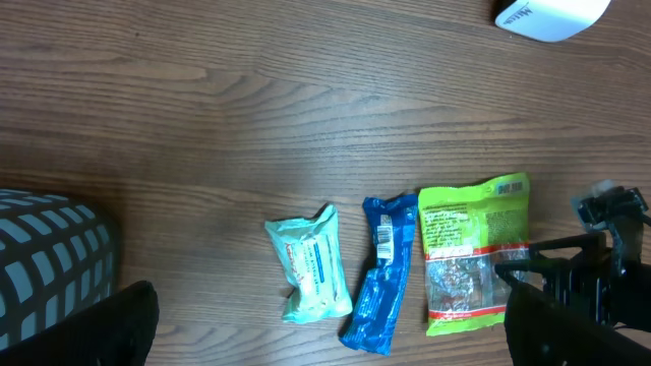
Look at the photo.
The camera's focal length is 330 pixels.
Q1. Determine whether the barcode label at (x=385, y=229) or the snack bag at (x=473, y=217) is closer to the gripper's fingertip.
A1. The barcode label

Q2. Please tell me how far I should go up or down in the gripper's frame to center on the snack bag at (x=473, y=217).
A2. Down 138 mm

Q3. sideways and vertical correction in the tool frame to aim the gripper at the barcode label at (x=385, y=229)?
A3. Right 63 mm / down 128 mm

